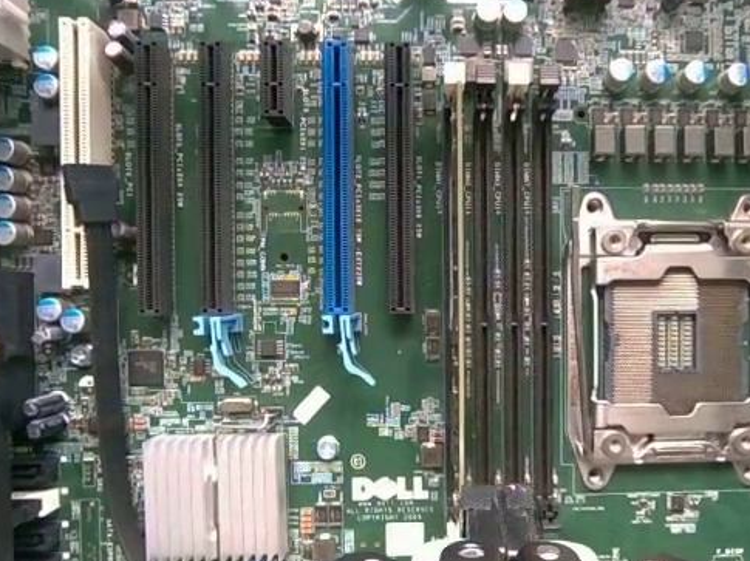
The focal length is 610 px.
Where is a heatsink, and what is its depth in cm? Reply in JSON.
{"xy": [214, 493], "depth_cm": 19.9}
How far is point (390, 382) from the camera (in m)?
0.210
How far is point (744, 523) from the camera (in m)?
0.216
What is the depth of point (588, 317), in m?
0.211
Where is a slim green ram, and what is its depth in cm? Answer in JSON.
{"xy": [460, 285], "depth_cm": 20.6}
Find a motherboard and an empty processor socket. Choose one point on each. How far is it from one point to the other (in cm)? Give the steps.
Motherboard: at (291, 260), depth ≈ 20.8 cm
Empty processor socket: at (668, 337), depth ≈ 21.3 cm
Difference in the image plane ≈ 13.3 cm
Depth difference = 21.3 - 20.8 = 0.5 cm
Total distance = √(difference in the image plane² + depth difference²) = √(13.3² + 0.5²) = 13.3 cm
